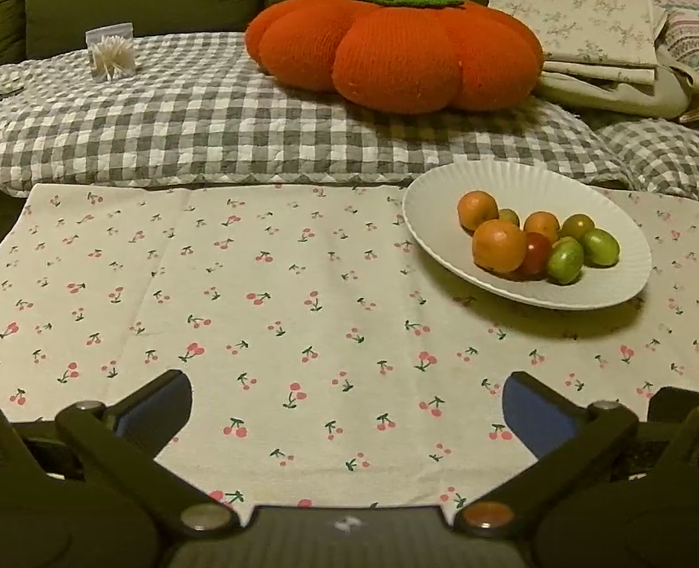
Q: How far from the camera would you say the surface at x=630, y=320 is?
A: 33.8cm
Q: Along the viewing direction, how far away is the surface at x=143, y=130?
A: 45.3cm
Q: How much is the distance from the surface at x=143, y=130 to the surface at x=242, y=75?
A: 15.8cm
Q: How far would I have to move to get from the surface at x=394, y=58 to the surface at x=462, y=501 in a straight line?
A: 38.6cm
